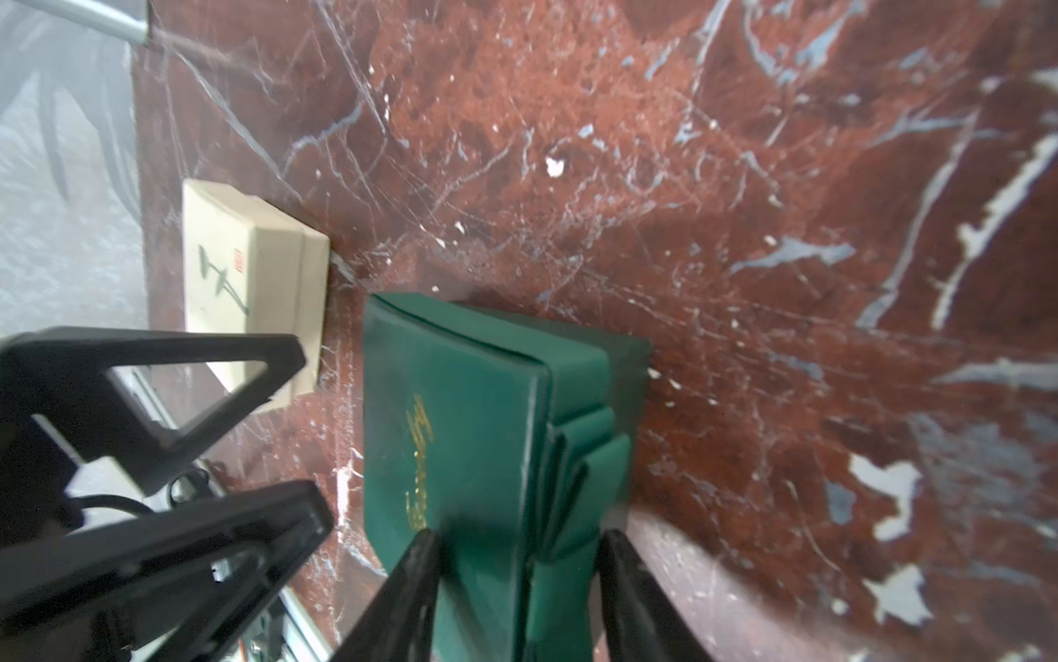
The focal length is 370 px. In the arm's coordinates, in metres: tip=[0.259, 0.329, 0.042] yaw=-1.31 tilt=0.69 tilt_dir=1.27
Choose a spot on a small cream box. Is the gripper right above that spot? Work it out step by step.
Small cream box: at (255, 256)
Spot straight below the gripper: (519, 545)
Offset right in the picture ~ -0.136 m
Offset up in the picture ~ 0.072 m
Picture right, in the arm's axes = (cos(yaw), sin(yaw)) = (cos(-1.31), sin(-1.31)) = (0.258, -0.966)
Picture up, in the arm's axes = (-sin(yaw), cos(yaw)) = (0.966, 0.258)
Move = offset right * picture right + offset up * picture up = -0.136 * (0.258, -0.966) + 0.072 * (0.966, 0.258) = (0.034, 0.150) m
Goal = tip + move = (0.259, 0.329) + (0.034, 0.150) = (0.293, 0.479) m
Distance to move = sqrt(0.034**2 + 0.150**2) = 0.154 m
Lined up (within 0.02 m)? 0.154 >= 0.02, so no
